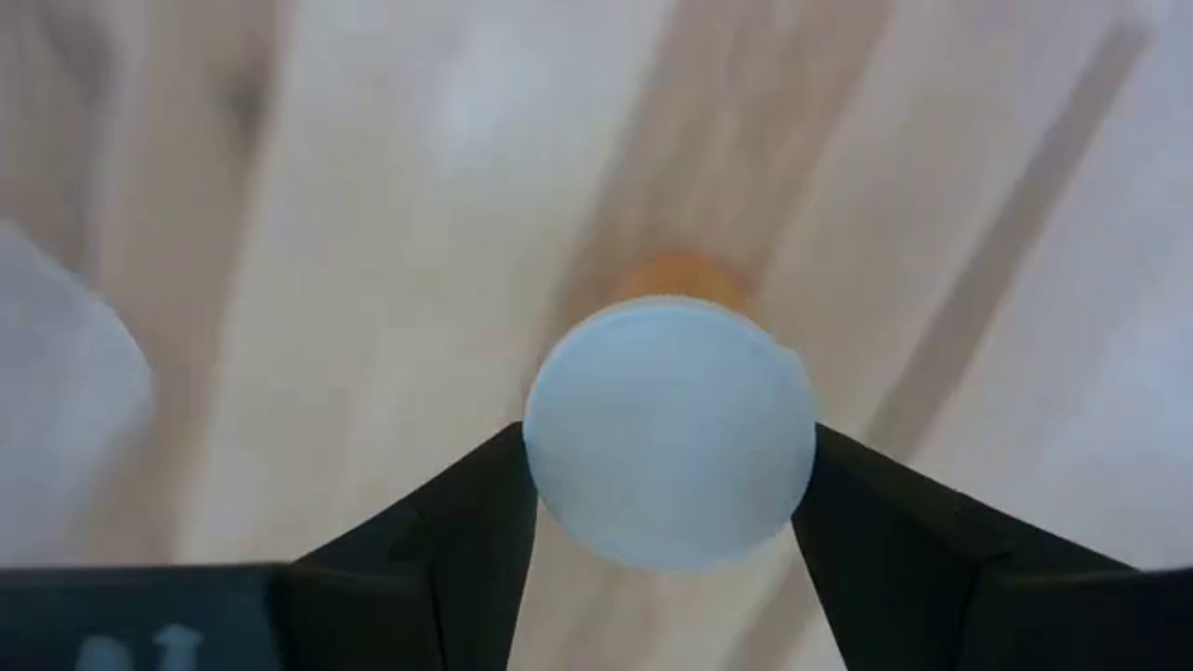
distance from camera to the pale round cap at pixel <668, 429>: 8 centimeters
the pale round cap at pixel <668, 429> width across: 4 centimeters
